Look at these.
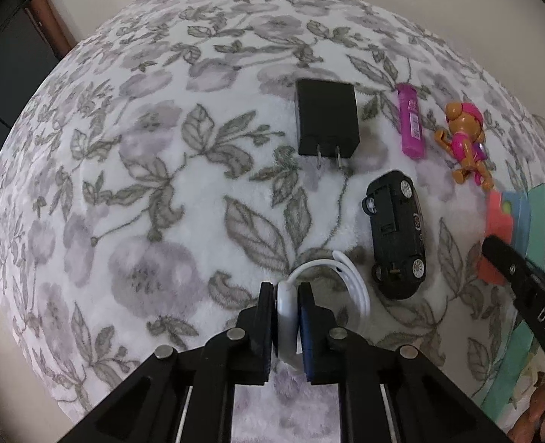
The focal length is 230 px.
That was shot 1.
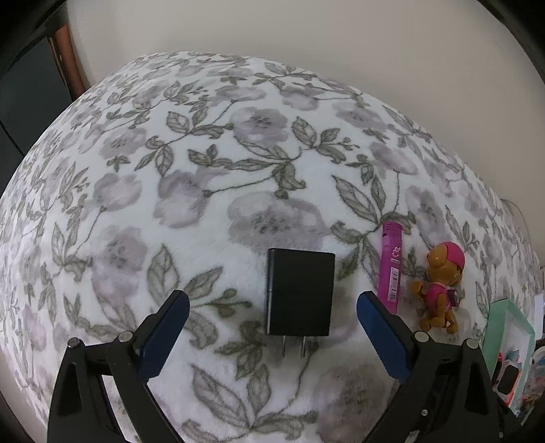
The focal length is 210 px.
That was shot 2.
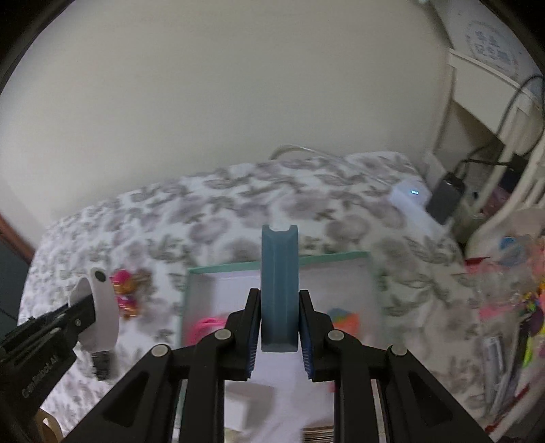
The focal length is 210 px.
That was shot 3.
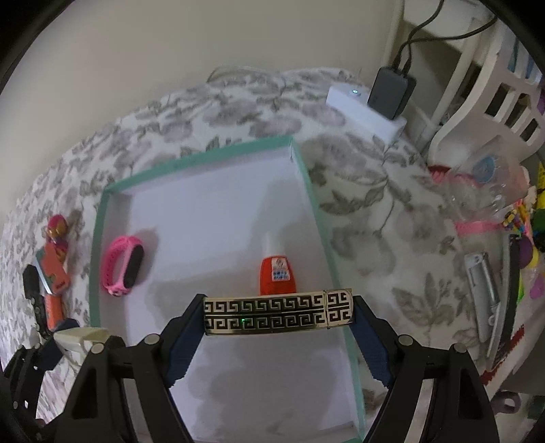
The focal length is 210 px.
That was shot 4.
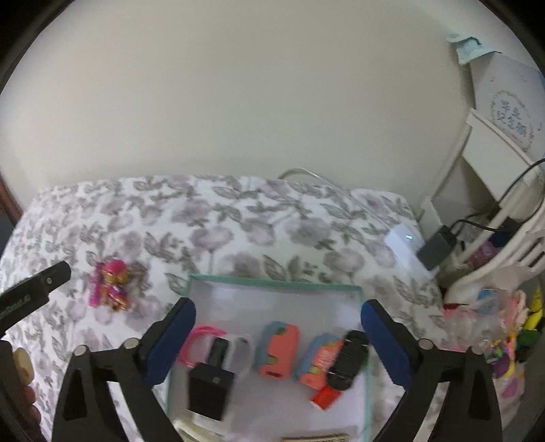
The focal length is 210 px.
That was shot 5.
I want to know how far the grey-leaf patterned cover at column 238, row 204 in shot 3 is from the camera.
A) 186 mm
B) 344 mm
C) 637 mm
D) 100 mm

B

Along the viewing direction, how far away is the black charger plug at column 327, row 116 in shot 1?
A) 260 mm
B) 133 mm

B

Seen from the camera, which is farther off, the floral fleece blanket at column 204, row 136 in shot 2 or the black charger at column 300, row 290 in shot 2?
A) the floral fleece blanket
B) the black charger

A

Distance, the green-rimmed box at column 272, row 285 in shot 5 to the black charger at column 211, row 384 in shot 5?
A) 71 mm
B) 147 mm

B

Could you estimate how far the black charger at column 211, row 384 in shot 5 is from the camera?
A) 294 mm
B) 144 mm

B

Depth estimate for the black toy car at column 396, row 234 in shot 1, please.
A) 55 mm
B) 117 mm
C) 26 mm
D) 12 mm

B

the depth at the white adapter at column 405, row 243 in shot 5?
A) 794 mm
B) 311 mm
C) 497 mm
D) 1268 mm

B

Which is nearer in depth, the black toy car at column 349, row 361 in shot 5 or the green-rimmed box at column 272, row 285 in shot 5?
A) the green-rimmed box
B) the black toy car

B

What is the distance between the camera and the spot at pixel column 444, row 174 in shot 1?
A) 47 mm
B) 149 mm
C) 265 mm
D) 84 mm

B

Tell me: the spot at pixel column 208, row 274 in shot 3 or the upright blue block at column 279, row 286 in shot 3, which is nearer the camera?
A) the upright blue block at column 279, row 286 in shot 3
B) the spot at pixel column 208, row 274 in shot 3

A

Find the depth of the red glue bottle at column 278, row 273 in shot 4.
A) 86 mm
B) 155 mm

B

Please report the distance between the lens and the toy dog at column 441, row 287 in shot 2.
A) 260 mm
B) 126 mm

B

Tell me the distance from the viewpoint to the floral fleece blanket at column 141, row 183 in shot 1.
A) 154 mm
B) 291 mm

A

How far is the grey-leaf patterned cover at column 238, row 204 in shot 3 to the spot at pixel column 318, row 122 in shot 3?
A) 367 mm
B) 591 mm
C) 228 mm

C

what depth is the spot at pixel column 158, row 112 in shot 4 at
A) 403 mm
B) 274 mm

B

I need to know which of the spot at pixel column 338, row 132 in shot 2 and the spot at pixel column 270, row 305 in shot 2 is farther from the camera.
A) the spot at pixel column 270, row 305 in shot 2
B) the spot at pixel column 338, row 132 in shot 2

B

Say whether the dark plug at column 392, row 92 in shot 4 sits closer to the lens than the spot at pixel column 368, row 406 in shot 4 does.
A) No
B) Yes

A

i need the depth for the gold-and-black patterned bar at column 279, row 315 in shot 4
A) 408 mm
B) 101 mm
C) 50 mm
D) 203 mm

B

